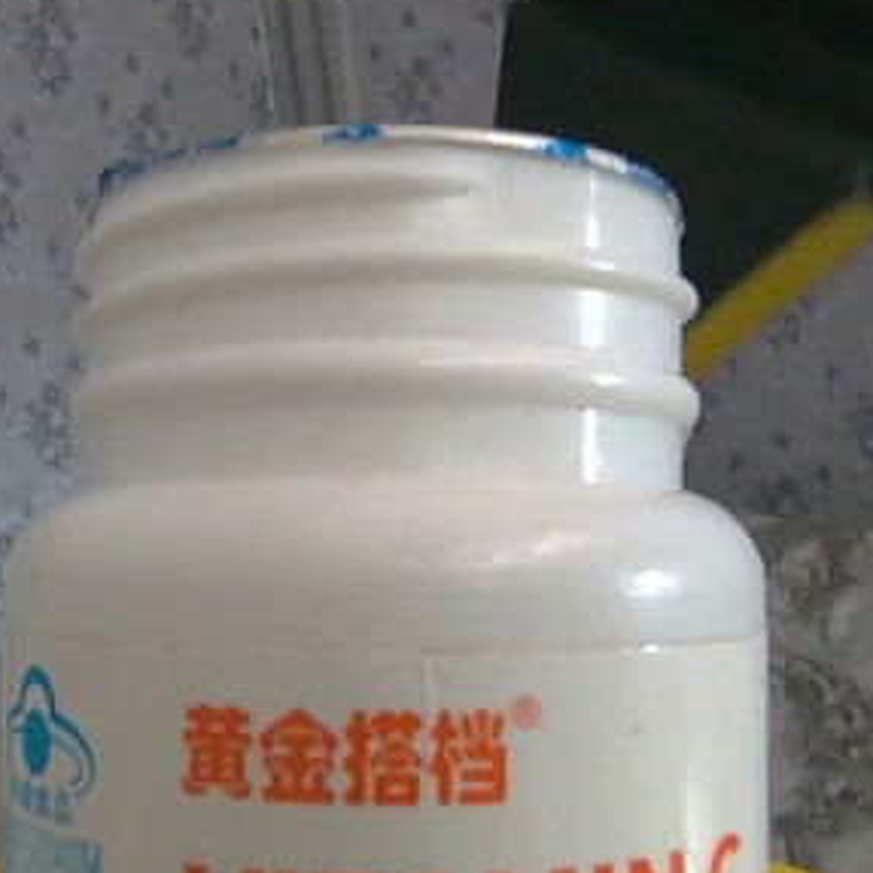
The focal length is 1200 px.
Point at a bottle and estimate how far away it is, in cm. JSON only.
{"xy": [384, 661], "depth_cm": 5.3}
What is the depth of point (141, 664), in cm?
5.6
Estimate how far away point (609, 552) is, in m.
0.057
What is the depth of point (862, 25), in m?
0.159
